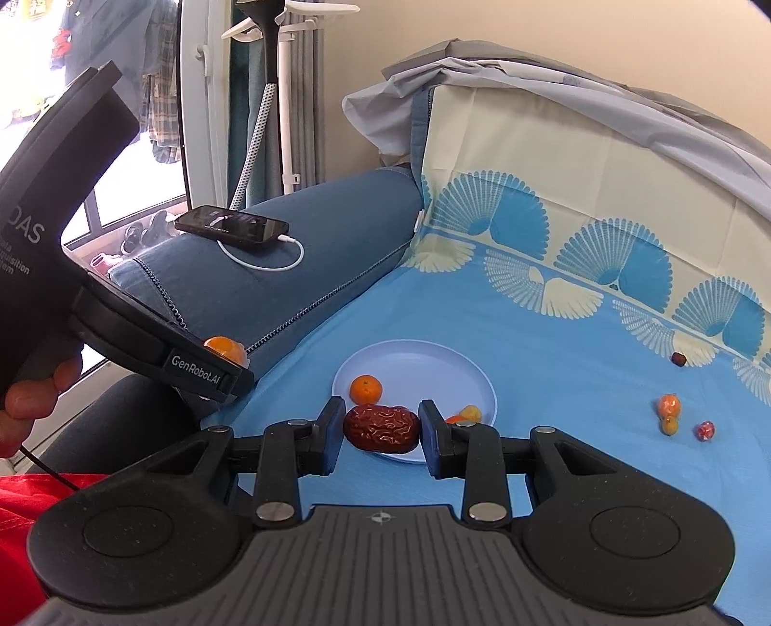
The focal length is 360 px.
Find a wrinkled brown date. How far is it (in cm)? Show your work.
Pixel: (370, 426)
Opposite edges: (379, 452), (383, 405)
Span in pixels = √((383 - 379)² + (452 - 405)²) = 47 px
Actual span ≈ 1.8 cm
Distance from the camera = focal length × actual span / span in pixels = 360 × 1.8 / 47 = 13.8 cm
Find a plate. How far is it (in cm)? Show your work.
Pixel: (413, 370)
Opposite edges: (338, 370), (491, 386)
Span in pixels = √((491 - 338)² + (386 - 370)²) = 154 px
Actual span ≈ 19.7 cm
Distance from the camera = focal length × actual span / span in pixels = 360 × 19.7 / 154 = 46.1 cm
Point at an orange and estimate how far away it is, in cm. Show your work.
Pixel: (365, 390)
Opposite edges: (349, 390), (382, 390)
Span in pixels = 382 - 349 = 33 px
Actual span ≈ 3.9 cm
Distance from the camera = focal length × actual span / span in pixels = 360 × 3.9 / 33 = 42.5 cm
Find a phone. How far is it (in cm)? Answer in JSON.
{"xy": [245, 231], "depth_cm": 43.9}
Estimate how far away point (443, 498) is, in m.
0.335
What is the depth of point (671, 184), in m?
0.516
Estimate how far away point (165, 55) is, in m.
1.183
